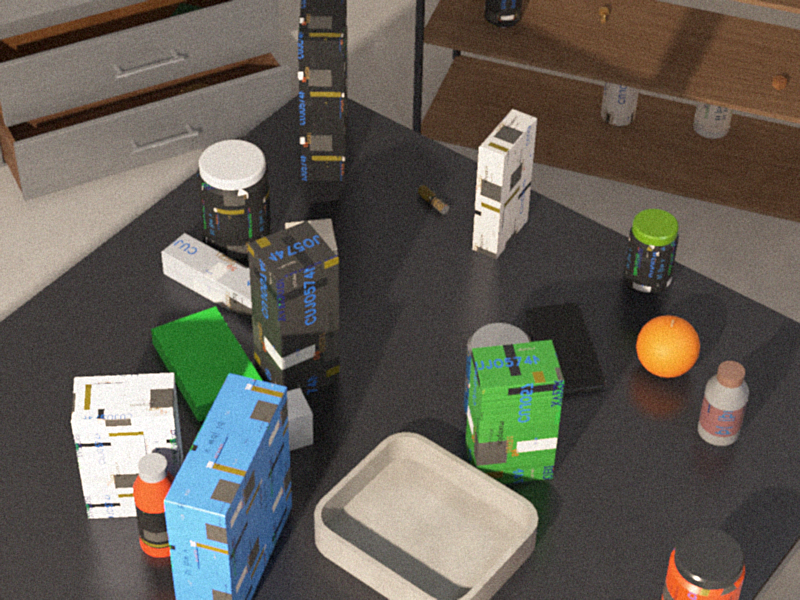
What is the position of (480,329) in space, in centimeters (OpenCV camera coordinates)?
(9.2, 3.4, 199.5)

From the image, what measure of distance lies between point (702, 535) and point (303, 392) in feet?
1.69

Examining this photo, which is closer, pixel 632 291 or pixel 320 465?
pixel 320 465

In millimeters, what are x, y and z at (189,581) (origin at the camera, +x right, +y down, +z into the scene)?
(-214, 287, 1784)

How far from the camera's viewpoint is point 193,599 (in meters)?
1.80

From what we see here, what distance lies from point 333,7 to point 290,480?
651mm

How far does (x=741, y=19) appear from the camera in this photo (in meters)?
3.28

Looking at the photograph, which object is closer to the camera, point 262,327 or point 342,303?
point 262,327

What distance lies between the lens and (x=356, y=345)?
2125 millimetres

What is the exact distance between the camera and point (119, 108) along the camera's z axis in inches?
134.67

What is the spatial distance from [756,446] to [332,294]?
1.708ft

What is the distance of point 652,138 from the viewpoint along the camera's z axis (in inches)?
133.22

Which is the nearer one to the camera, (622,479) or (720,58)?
(622,479)

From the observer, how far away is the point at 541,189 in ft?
10.79

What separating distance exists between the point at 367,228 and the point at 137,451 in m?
0.54

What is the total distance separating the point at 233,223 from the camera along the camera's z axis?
2.17m

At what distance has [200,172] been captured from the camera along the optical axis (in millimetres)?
2153
